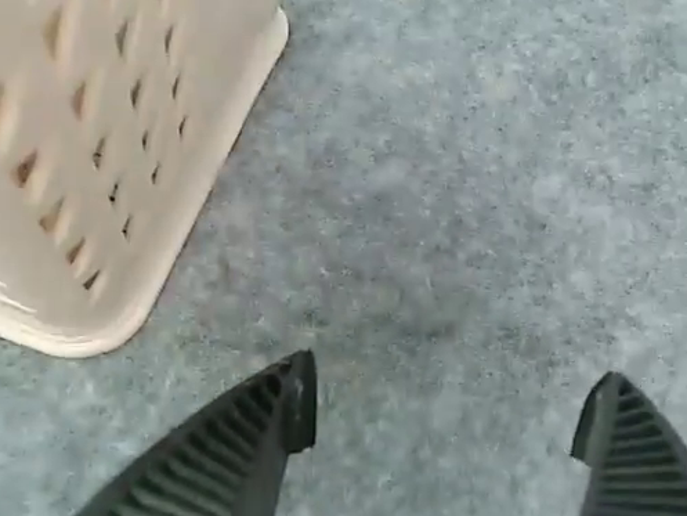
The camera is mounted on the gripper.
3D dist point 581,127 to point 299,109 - 88 millimetres.
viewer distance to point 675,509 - 86 millimetres.
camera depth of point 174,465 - 93 millimetres.
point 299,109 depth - 191 millimetres.
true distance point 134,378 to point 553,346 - 109 millimetres.
